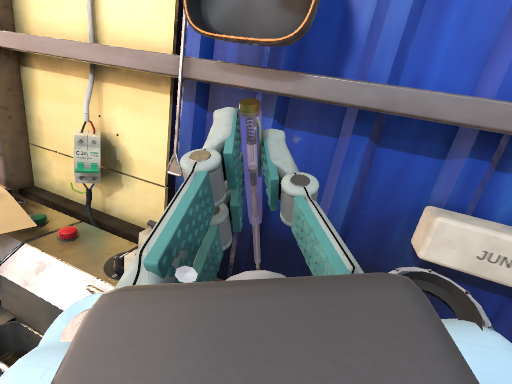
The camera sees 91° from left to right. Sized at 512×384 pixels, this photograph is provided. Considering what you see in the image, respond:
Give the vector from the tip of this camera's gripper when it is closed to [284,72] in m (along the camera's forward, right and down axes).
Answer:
(0.148, 0.034, -0.116)

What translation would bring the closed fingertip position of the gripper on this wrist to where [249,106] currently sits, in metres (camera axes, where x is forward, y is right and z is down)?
(-0.013, -0.001, -0.024)

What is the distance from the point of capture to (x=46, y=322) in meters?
0.281

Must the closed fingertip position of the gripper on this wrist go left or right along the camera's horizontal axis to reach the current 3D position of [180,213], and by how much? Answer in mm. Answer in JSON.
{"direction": "left", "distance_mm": 18}

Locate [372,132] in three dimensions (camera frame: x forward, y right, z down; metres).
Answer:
(0.314, 0.145, -0.074)

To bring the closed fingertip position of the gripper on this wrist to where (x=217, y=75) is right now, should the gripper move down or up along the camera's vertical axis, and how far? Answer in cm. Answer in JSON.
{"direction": "up", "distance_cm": 12.6}

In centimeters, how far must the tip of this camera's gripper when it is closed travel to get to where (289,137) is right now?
24.7

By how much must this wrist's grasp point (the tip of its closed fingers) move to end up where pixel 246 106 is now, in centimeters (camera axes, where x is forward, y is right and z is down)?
(-1.2, -0.2, -2.4)

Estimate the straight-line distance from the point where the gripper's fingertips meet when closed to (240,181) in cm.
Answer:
1.4

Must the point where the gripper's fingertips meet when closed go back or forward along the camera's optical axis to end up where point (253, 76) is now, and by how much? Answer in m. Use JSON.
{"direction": "forward", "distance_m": 0.161}

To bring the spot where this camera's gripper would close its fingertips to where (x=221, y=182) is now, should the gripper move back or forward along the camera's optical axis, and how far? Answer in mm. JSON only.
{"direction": "back", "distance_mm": 38}

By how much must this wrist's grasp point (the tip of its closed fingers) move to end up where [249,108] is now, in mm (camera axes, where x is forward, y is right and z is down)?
(-12, -1, -23)

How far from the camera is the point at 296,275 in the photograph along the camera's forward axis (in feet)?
1.373

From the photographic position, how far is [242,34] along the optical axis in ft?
0.887

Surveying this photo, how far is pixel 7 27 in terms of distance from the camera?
453 millimetres

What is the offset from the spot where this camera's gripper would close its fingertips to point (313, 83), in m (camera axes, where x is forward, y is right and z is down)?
(0.141, 0.064, -0.101)

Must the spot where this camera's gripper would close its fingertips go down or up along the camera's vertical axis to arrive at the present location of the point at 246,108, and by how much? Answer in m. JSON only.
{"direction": "up", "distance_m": 0.023}
